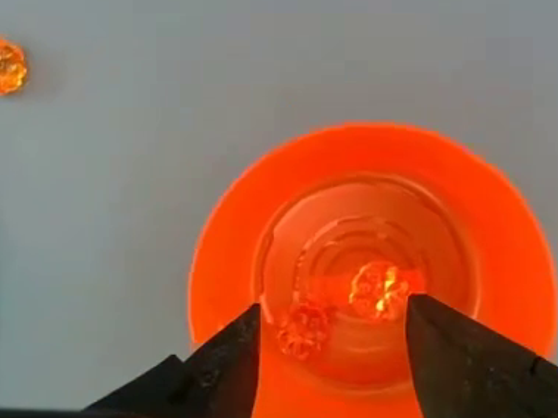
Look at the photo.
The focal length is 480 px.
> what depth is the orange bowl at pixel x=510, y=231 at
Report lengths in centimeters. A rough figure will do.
Roughly 15 cm
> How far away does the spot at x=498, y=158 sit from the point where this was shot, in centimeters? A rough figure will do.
Roughly 19 cm
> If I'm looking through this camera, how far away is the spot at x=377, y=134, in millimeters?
Roughly 154 mm
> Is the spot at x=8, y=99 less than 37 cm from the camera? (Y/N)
Y
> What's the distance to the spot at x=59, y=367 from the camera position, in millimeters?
Roughly 217 mm
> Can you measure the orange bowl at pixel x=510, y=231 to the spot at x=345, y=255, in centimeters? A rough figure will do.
Roughly 6 cm
